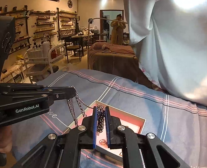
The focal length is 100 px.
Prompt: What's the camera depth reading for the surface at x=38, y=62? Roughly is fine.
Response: 871 mm

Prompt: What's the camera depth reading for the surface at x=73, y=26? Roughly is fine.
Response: 4166 mm

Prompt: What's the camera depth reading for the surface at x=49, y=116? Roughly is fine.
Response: 329 mm

